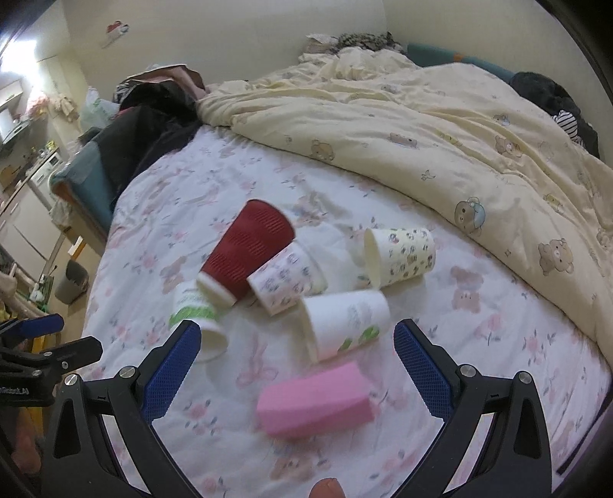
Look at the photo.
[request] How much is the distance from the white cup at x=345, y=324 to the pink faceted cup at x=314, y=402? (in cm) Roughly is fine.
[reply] My estimate is 8 centimetres.
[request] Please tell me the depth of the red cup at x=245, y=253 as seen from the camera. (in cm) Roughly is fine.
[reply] Looks like 28 centimetres.
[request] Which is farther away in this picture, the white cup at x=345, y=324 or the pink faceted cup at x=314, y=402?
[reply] The white cup, by depth.
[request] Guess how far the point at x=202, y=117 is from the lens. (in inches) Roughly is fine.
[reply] Estimated at 30 inches.
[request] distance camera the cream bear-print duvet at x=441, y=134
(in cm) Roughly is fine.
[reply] Close to 36 centimetres.
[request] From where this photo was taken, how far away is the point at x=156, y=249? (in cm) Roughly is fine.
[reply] I'd estimate 38 centimetres.
